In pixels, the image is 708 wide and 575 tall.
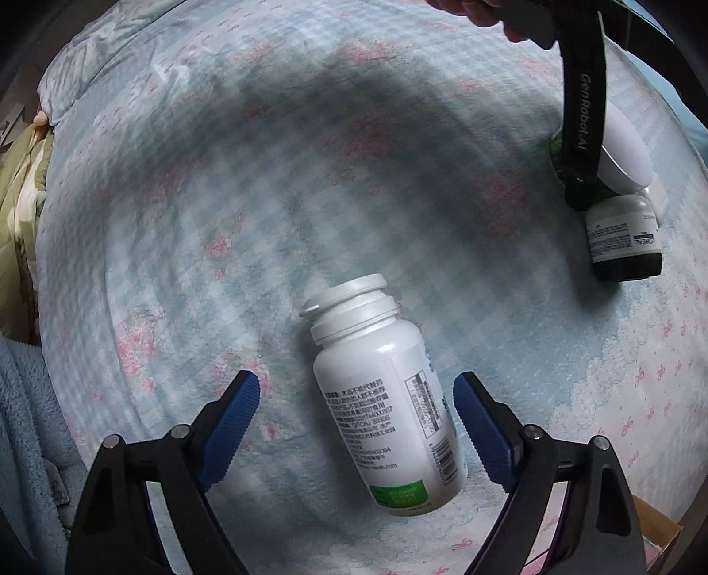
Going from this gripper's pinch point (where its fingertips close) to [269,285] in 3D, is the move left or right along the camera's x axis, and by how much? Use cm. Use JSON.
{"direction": "left", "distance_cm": 4.6}

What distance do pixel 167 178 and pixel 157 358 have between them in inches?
5.12

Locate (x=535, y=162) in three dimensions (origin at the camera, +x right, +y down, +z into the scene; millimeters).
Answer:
(117, -91, 129)

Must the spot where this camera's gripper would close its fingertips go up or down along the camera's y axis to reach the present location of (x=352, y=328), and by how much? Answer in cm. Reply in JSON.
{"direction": "up", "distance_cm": 2.7}

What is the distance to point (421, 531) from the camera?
12.0 centimetres

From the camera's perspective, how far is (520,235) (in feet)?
0.423

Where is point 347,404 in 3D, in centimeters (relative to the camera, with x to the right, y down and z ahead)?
(-0.3, 3.7, 9.5)

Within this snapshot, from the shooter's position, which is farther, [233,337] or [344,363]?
[233,337]

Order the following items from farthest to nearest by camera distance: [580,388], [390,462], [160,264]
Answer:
[160,264], [580,388], [390,462]

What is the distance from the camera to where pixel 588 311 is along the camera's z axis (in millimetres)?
121

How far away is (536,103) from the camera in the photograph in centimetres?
12.9

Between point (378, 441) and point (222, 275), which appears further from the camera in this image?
point (222, 275)

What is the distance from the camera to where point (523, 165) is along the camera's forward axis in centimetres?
13.0

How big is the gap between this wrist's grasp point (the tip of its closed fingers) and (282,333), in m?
0.043

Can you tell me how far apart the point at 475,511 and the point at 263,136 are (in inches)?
10.83

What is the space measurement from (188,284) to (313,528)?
0.170m

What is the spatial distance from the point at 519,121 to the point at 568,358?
0.160 metres

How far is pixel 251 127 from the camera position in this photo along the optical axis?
148 mm

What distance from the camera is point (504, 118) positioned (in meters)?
0.132

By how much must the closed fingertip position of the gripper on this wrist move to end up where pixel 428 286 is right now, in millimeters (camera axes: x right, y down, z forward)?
(35, -44, 2)

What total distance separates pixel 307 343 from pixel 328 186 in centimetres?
8.5

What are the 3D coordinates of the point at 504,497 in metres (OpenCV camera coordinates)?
(0.094, 0.122, 0.117)

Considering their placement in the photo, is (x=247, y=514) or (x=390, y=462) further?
(x=247, y=514)

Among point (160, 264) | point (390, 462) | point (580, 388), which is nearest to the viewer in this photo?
point (390, 462)

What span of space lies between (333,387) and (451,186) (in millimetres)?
119

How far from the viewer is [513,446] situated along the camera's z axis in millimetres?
62

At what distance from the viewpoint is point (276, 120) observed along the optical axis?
14.7cm
